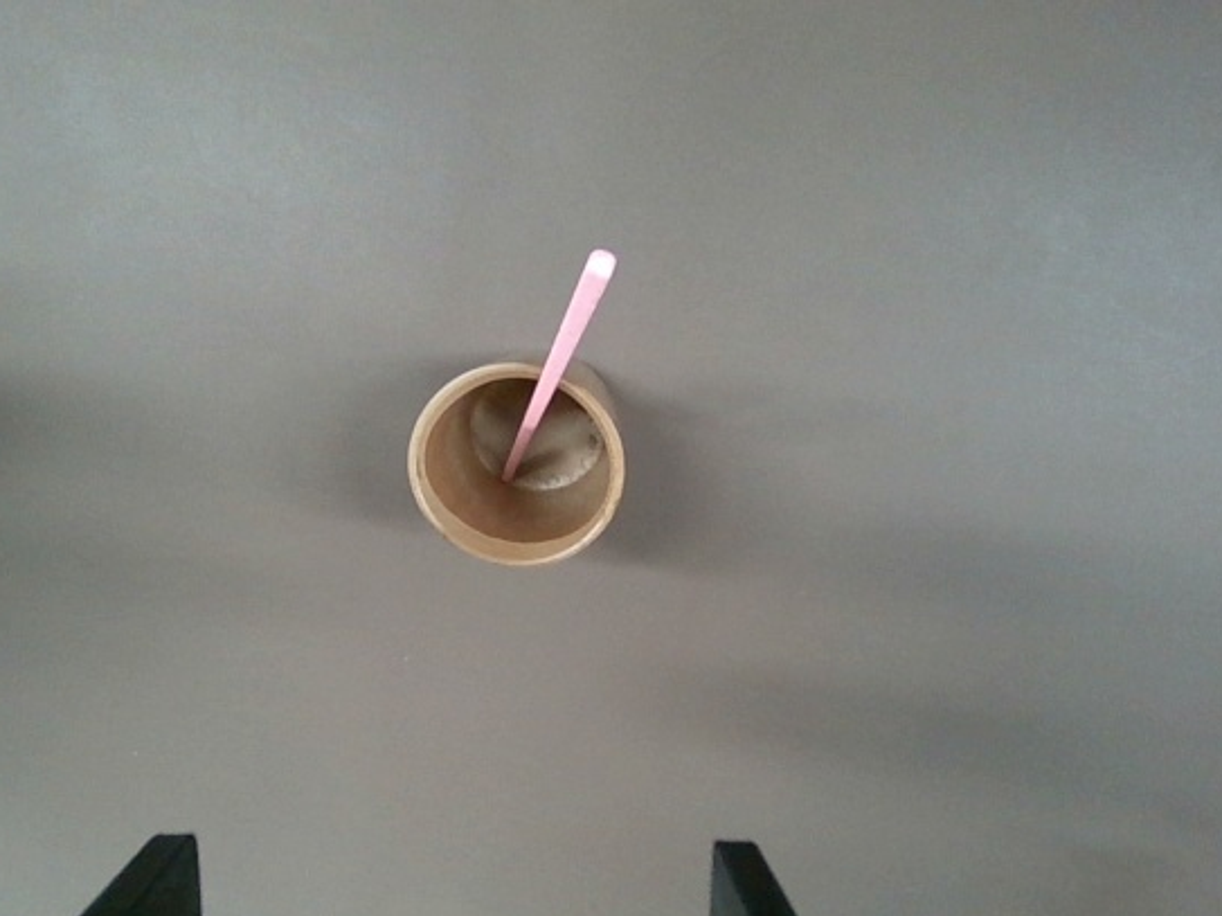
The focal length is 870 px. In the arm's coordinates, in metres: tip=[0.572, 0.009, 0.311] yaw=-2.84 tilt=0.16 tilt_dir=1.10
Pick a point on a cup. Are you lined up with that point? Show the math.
Cup: pixel (538, 518)
Where the gripper would land: (559, 521)
Offset right in the picture ~ -0.006 m
Offset up in the picture ~ 0.015 m
Picture right, in the arm's axes = (cos(yaw), sin(yaw)) = (cos(-2.84), sin(-2.84)) = (-0.955, -0.297)
Picture up, in the arm's axes = (-sin(yaw), cos(yaw)) = (0.297, -0.955)
Move = offset right * picture right + offset up * picture up = -0.006 * (-0.955, -0.297) + 0.015 * (0.297, -0.955) = (0.010, -0.013) m
New position = tip + move = (0.572, 0.009) + (0.010, -0.013) = (0.582, -0.004) m
Distance to move = sqrt(0.010**2 + (-0.013)**2) = 0.016 m
Lined up (within 0.02 m)? 0.016 < 0.02, so yes
